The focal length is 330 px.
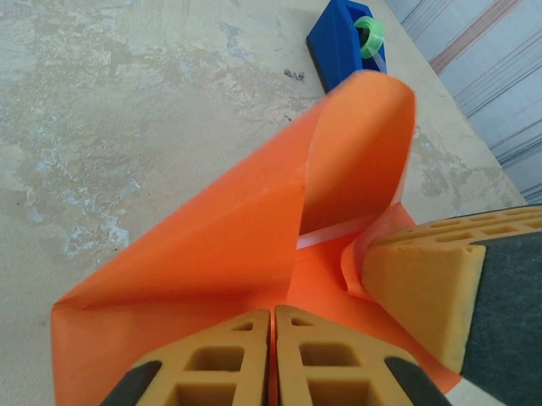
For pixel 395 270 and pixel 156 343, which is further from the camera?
pixel 395 270

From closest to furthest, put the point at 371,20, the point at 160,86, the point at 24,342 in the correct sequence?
1. the point at 24,342
2. the point at 160,86
3. the point at 371,20

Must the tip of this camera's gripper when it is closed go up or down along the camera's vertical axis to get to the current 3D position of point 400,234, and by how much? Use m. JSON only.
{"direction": "up", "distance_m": 0.022}

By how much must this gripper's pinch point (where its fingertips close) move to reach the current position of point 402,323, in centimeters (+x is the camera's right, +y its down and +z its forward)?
(4.1, 0.3, 0.7)

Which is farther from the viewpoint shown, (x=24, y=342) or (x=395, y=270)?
(x=24, y=342)

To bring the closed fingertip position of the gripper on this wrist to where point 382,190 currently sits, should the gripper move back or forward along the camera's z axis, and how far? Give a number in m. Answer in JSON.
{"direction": "forward", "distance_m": 0.023}

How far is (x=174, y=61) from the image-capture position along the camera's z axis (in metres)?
0.332

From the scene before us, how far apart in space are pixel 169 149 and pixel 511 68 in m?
0.592

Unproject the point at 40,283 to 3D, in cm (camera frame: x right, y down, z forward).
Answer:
(-14.4, 5.3, 20.7)

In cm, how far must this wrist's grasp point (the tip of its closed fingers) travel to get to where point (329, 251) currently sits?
3.8

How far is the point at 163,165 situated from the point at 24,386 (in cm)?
17.1

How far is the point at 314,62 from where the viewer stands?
0.433 metres

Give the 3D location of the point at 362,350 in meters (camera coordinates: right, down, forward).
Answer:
(0.019, 0.030, 0.066)

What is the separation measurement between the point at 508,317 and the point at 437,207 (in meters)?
0.364

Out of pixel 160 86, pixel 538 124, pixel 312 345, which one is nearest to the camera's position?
pixel 312 345

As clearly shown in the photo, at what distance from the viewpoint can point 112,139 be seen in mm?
269

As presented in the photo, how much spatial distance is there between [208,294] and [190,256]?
13mm

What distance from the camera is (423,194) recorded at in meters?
0.410

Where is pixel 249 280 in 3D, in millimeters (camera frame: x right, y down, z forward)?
(-5, 21, 86)

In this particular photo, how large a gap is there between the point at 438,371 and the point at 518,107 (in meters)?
0.625

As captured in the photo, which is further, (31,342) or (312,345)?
(31,342)

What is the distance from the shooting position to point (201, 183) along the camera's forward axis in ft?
0.941

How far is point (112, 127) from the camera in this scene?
27.3 cm

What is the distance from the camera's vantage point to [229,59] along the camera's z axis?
368 millimetres

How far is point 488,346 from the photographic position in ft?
0.276

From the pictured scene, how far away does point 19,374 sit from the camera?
0.185 m
